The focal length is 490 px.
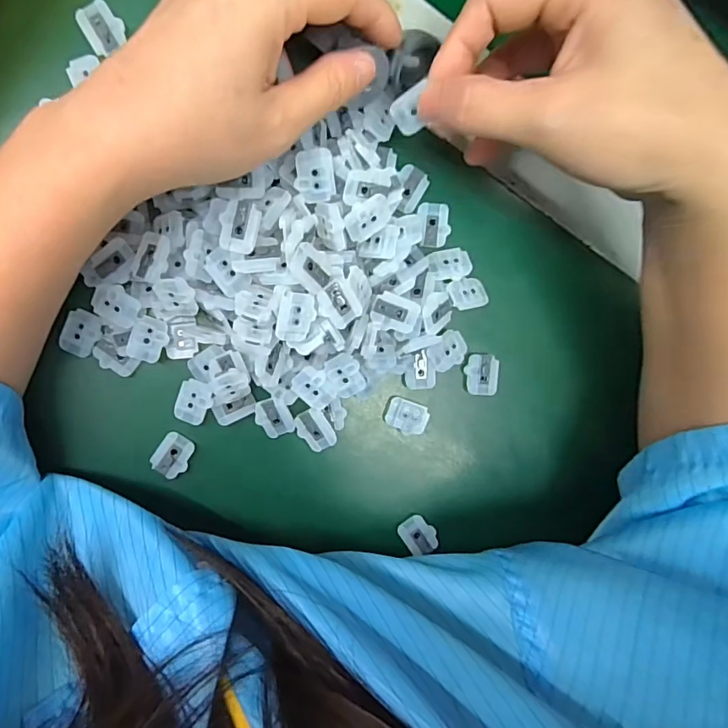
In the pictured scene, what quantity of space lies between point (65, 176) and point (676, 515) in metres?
0.283

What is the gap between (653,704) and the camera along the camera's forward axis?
192mm

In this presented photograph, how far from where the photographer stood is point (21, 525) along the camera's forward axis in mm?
178

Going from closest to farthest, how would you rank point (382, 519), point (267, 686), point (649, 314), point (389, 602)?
point (267, 686) < point (389, 602) < point (649, 314) < point (382, 519)

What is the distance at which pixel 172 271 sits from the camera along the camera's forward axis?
0.212m

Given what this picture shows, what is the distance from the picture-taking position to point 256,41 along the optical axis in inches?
6.36

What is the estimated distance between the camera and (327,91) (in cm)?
19.5

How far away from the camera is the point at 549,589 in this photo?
221 millimetres

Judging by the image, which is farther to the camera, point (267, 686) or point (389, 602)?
point (389, 602)

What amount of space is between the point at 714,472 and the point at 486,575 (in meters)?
0.103

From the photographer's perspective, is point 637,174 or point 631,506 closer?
point 637,174

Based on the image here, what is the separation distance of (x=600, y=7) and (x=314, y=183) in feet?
0.369

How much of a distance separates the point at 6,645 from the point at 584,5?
0.289 metres

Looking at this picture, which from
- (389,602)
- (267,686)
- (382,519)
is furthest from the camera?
(382,519)

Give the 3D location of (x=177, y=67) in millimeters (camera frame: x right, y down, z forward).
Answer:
(-64, -100, 157)

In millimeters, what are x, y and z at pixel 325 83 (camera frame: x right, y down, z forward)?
(-18, -110, 193)

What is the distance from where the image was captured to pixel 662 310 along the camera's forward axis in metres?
0.233

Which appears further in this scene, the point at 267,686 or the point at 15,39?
the point at 15,39

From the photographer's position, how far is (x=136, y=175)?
164 mm

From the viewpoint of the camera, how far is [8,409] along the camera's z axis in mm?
183

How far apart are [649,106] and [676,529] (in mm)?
174

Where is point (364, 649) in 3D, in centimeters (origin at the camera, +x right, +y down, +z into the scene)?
(-0.2, 10.1, 17.6)

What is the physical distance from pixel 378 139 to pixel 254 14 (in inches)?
3.68
